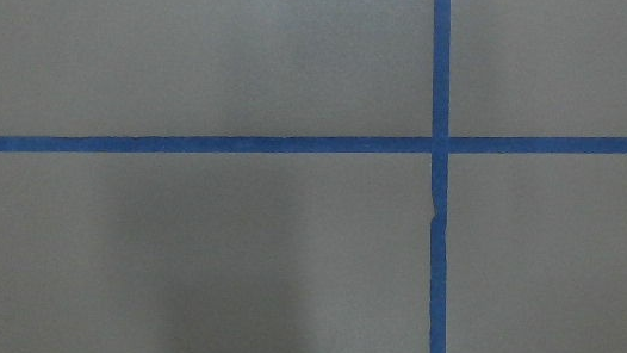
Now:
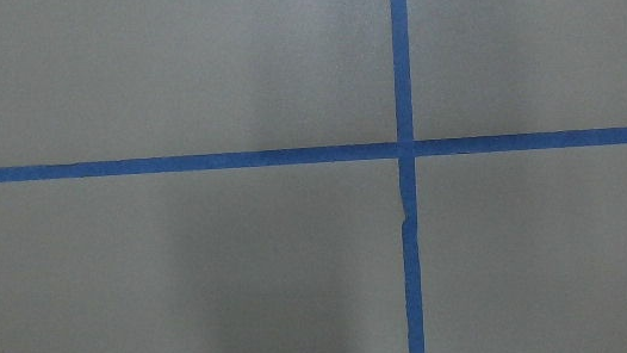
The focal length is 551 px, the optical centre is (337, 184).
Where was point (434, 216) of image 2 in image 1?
[464, 215]
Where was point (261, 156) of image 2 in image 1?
[289, 142]
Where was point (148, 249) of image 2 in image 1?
[163, 232]
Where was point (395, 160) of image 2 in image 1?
[427, 155]
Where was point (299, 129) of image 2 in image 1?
[331, 116]
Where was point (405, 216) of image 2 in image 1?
[435, 213]
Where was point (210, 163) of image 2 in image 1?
[234, 146]
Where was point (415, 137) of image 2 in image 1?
[450, 133]
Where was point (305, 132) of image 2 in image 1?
[337, 120]
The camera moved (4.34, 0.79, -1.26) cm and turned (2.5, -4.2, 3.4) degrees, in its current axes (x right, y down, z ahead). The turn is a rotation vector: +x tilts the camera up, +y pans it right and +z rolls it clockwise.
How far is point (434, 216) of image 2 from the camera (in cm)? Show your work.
Match in image 1: (464, 215)
Lens distortion: small
Corrected for the turn = (464, 215) rotated by (-2.5, 4.2, -3.4) degrees = (510, 231)
Shift in x = 510 - 434 = 76 px
Pixels from centre = 510 - 337 = 173 px
Depth = (focal length × move right - pixels from centre × move ahead) / shift = (551 × 4.34 - 173 × (-1.26)) / 76 = (2391.34 - (-217.98)) / 76 = 2609.32 / 76 = 34.3 cm
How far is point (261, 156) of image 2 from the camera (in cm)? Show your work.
Match in image 1: (289, 142)
Lens distortion: small
Corrected for the turn = (289, 142) rotated by (-2.5, 4.2, -3.4) degrees = (328, 168)
Shift in x = 328 - 261 = 67 px
Pixels from centre = 328 - 337 = -9 px
Depth = (focal length × move right - pixels from centre × move ahead) / shift = (551 × 4.34 - (-9) × (-1.26)) / 67 = (2391.34 - 11.34) / 67 = 2380 / 67 = 35.5 cm
